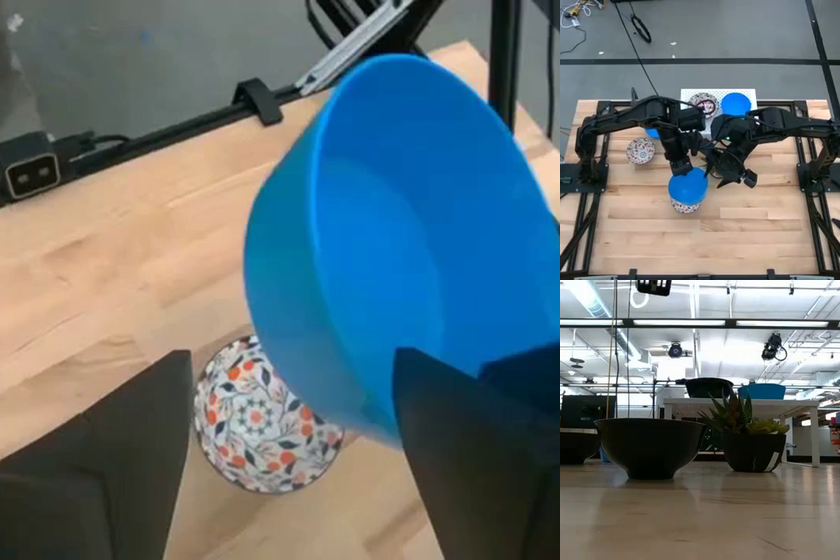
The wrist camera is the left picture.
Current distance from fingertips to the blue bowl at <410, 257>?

3.9 inches

